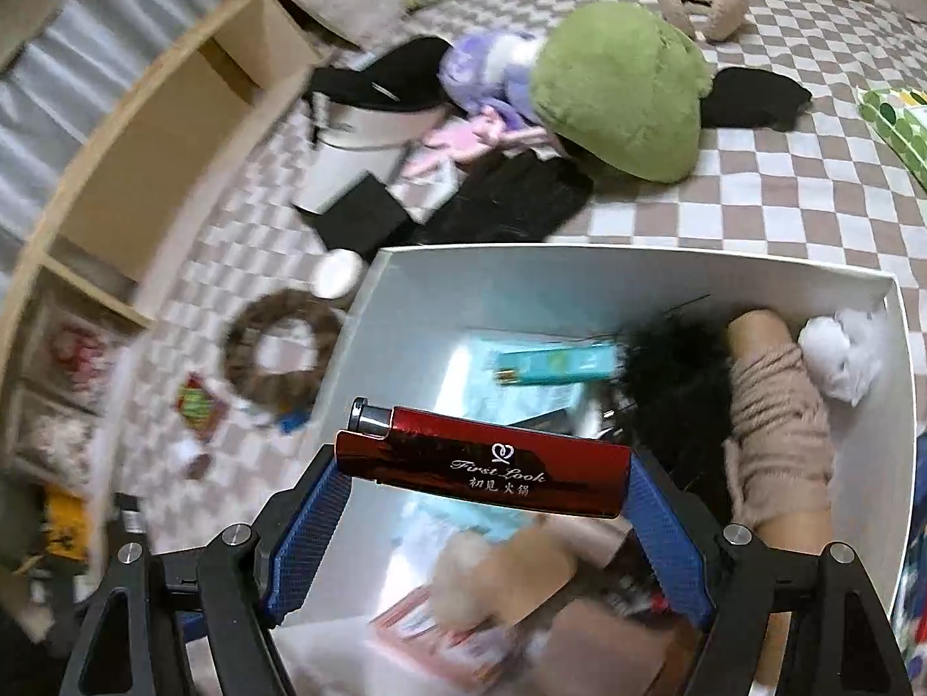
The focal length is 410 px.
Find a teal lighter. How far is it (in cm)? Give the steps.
Position in the image: (549, 366)
Opposite edges: (494, 372), (619, 359)
Span in pixels = sqrt((619 - 494)^2 + (372 - 359)^2) = 126 px
Physical span: about 8.4 cm
Depth = focal length * physical span / span in pixels = 410 * 8.4 / 126 = 27.3 cm
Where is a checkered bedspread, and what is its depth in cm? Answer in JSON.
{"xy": [822, 190], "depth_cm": 26.3}
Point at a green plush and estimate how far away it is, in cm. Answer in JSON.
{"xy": [620, 82], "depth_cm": 24.8}
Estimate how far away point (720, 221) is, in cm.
29.7
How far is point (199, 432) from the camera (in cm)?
38.5
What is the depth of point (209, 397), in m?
0.398
